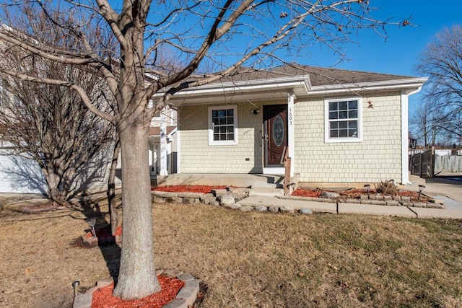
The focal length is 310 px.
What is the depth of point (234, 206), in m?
6.877
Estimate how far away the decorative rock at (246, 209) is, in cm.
669.9
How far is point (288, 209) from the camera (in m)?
6.395
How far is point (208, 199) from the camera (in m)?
7.379
